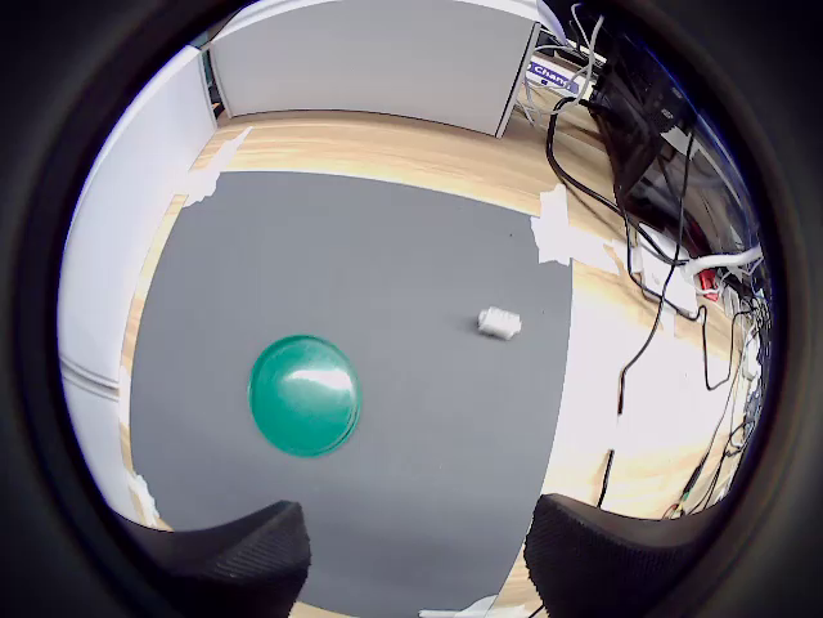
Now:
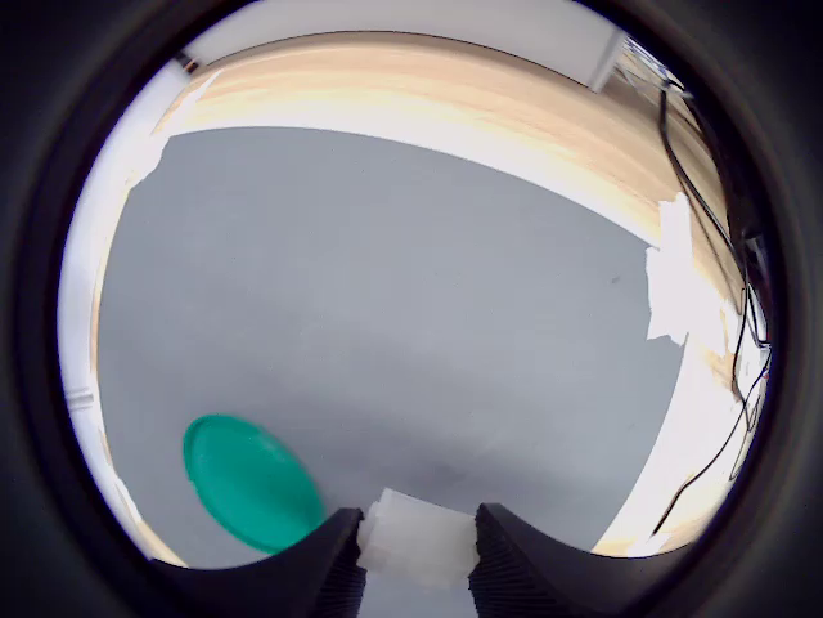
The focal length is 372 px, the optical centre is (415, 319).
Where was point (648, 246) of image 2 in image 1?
[531, 216]
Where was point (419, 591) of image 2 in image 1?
[441, 459]
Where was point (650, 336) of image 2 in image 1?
[540, 261]
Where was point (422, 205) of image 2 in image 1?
[407, 211]
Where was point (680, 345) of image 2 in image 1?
[567, 265]
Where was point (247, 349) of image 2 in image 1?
[316, 287]
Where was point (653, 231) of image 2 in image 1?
[535, 208]
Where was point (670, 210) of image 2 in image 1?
[549, 196]
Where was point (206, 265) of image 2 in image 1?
[281, 247]
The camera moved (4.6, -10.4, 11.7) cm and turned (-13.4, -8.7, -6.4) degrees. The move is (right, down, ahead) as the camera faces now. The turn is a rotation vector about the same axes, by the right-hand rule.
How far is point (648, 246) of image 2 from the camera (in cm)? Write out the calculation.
Same point in image 1: (531, 216)
Lens distortion: too large to triangulate
Depth ≈ 13.1 cm
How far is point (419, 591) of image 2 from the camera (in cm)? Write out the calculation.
Same point in image 1: (441, 459)
Lens distortion: too large to triangulate
Depth ≈ 13.4 cm
